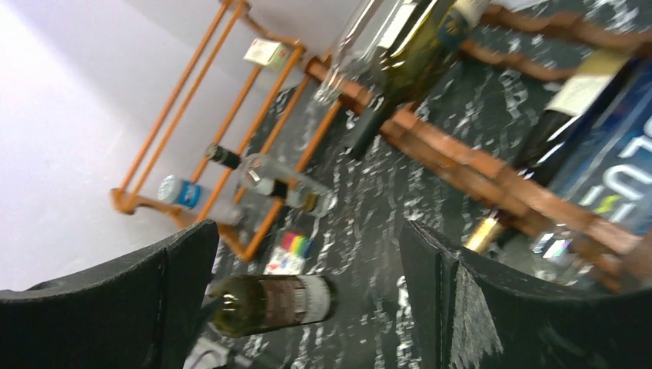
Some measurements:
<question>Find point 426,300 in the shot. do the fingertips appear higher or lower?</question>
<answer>higher</answer>
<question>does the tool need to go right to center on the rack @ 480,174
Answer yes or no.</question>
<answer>yes</answer>
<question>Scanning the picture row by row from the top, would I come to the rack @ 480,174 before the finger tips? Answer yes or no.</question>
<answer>yes</answer>
